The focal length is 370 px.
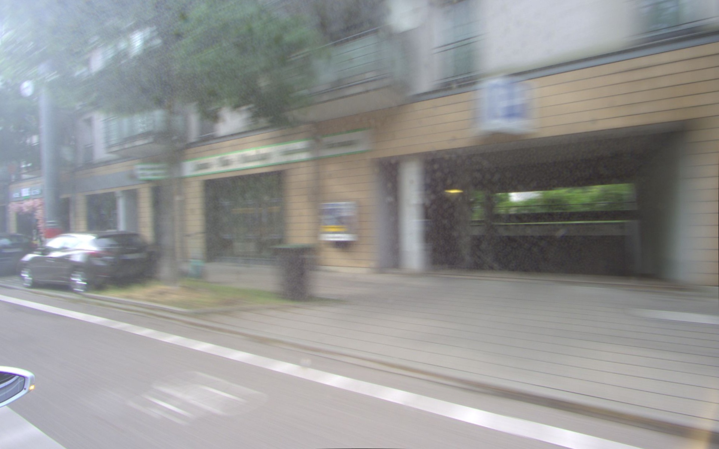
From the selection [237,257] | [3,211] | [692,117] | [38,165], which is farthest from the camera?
[3,211]

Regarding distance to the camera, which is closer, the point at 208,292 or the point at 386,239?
the point at 208,292

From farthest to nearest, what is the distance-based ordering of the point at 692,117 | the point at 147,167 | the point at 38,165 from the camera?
the point at 38,165 > the point at 147,167 > the point at 692,117

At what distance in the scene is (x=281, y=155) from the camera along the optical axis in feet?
37.5

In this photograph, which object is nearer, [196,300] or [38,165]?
[196,300]

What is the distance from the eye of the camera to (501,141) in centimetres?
802

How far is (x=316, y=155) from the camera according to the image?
10681 mm

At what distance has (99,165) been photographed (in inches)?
698

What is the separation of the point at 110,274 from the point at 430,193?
10.1 metres

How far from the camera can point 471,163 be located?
13.3 metres

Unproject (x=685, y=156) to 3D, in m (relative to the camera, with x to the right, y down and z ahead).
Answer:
(6.74, -1.50, 7.61)

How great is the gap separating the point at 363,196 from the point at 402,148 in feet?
5.29

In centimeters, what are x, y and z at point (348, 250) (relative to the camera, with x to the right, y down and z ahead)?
(-32, 52, 1026)

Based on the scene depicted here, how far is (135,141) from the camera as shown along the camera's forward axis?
1361cm

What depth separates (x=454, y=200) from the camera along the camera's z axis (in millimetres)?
15977

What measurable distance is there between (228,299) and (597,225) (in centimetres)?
1807

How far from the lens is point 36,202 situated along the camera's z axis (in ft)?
70.2

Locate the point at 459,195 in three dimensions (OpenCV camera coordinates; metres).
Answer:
(4.51, -1.55, 16.60)

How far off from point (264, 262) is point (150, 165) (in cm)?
637

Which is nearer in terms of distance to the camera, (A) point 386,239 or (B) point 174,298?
(B) point 174,298

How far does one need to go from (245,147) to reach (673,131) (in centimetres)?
1125

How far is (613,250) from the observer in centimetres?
2117

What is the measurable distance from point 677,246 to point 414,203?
6.05 m
